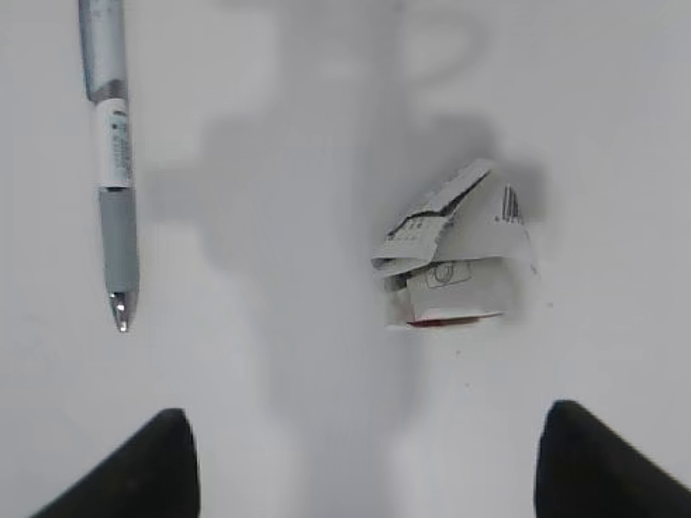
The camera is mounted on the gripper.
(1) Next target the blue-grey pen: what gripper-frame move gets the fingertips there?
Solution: left: 0.093m, then up: 0.062m, then forward: 0.176m
